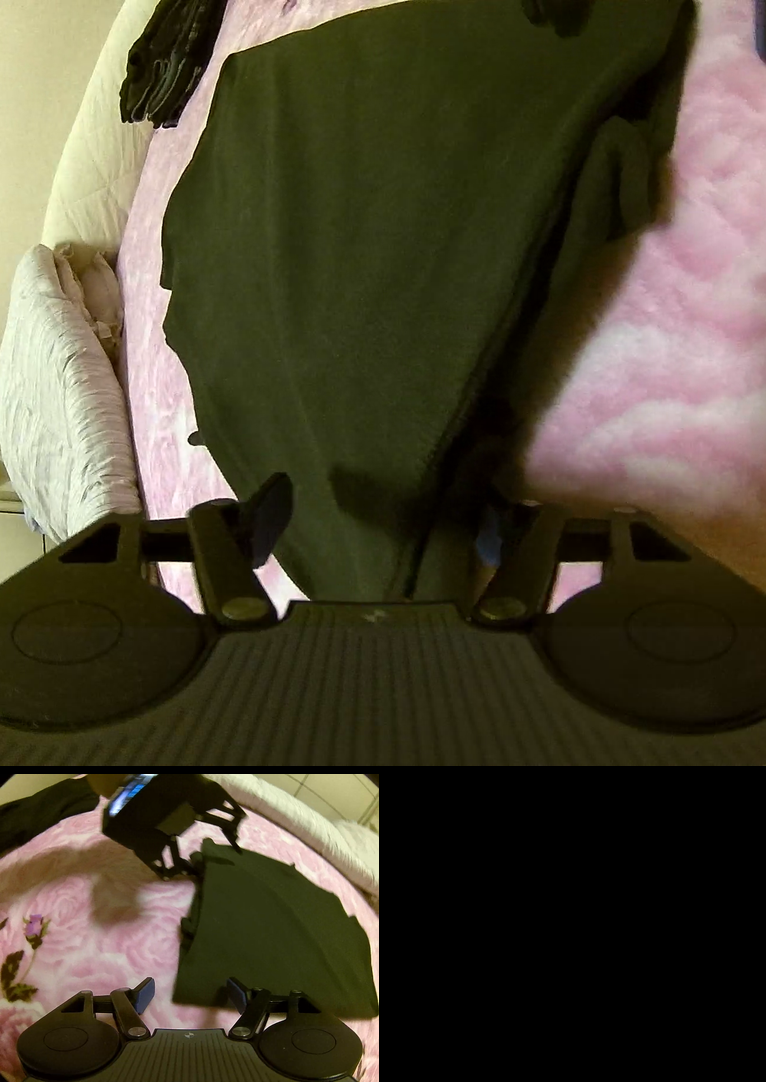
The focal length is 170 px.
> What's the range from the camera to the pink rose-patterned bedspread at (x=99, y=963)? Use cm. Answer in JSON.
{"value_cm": 16.2}
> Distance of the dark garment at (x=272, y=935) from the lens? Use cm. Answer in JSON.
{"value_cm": 21.8}
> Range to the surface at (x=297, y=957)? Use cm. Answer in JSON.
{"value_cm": 21.2}
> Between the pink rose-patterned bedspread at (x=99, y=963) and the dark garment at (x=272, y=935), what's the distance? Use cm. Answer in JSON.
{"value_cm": 21.6}
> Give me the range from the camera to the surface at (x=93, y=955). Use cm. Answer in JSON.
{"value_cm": 16.5}
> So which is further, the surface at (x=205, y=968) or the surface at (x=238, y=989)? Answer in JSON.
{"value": "surface at (x=205, y=968)"}
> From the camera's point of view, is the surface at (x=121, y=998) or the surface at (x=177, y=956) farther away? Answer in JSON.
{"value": "surface at (x=177, y=956)"}
